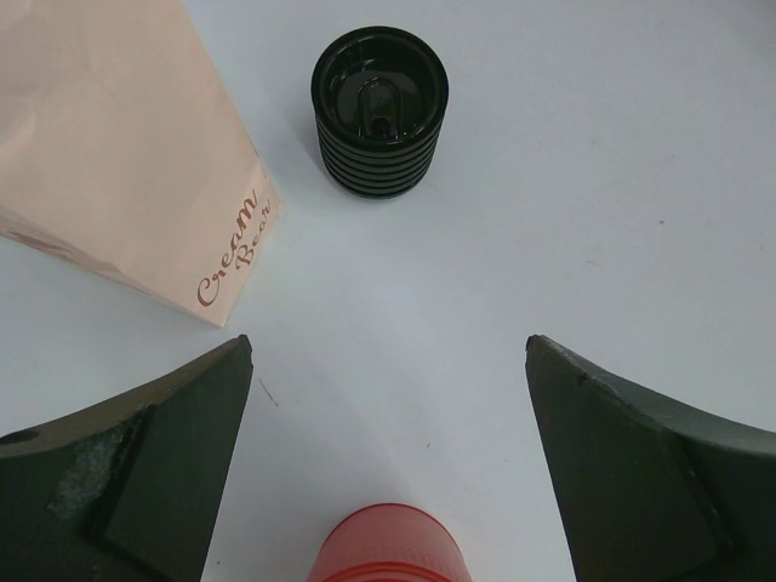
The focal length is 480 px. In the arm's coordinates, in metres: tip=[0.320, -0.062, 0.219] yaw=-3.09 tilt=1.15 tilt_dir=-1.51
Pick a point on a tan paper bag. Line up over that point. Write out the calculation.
Tan paper bag: at (133, 178)
Going straight down, the gripper lands at: (399, 394)
Error right in the image ≈ -0.114 m
Error up in the image ≈ 0.084 m
Image right, in the arm's axes = (cos(yaw), sin(yaw)) = (cos(-3.09), sin(-3.09)) = (-0.999, -0.052)
Image up, in the arm's axes = (-sin(yaw), cos(yaw)) = (0.052, -0.999)
Move = error right × image right + error up × image up = -0.114 × (-0.999, -0.052) + 0.084 × (0.052, -0.999) = (0.118, -0.078) m
New position = tip + move = (0.320, -0.062) + (0.118, -0.078) = (0.438, -0.140) m
Length of the move = √(0.118² + (-0.078)²) = 0.141 m
Lined up before the move (within 0.02 m)? 0.141 ≥ 0.02, so no
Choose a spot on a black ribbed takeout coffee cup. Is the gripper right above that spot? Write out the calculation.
Black ribbed takeout coffee cup: at (381, 90)
Going straight down, the gripper lands at: (399, 394)
Error right in the image ≈ -0.009 m
Error up in the image ≈ 0.201 m
Image right, in the arm's axes = (cos(yaw), sin(yaw)) = (cos(-3.09), sin(-3.09)) = (-0.999, -0.052)
Image up, in the arm's axes = (-sin(yaw), cos(yaw)) = (0.052, -0.999)
Move = error right × image right + error up × image up = -0.009 × (-0.999, -0.052) + 0.201 × (0.052, -0.999) = (0.019, -0.200) m
New position = tip + move = (0.320, -0.062) + (0.019, -0.200) = (0.339, -0.262) m
Length of the move = √(0.019² + (-0.200)²) = 0.201 m
Lined up (within 0.02 m)? 0.201 ≥ 0.02, so no
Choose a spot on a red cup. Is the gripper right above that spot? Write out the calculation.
Red cup: at (392, 542)
Going straight down, the gripper lands at: (399, 394)
Error right in the image ≈ -0.002 m
Error up in the image ≈ -0.078 m
Image right, in the arm's axes = (cos(yaw), sin(yaw)) = (cos(-3.09), sin(-3.09)) = (-0.999, -0.052)
Image up, in the arm's axes = (-sin(yaw), cos(yaw)) = (0.052, -0.999)
Move = error right × image right + error up × image up = -0.002 × (-0.999, -0.052) + (-0.078) × (0.052, -0.999) = (-0.002, 0.078) m
New position = tip + move = (0.320, -0.062) + (-0.002, 0.078) = (0.318, 0.016) m
Length of the move = √((-0.002)² + 0.078²) = 0.078 m
Lined up (within 0.02 m)? 0.078 ≥ 0.02, so no
